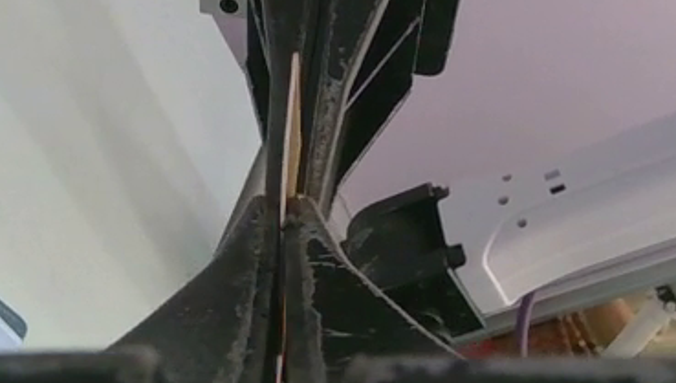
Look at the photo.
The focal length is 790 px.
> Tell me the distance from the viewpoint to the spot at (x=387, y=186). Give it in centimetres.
81.1 centimetres
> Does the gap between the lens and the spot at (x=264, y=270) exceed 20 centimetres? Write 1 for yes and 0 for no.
0
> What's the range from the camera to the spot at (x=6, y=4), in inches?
15.4 inches
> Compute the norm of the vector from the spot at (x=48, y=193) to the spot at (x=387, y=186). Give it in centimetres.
47.7 centimetres
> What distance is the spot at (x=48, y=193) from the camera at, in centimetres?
37.3 centimetres
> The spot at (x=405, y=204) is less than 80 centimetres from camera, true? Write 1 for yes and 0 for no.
1
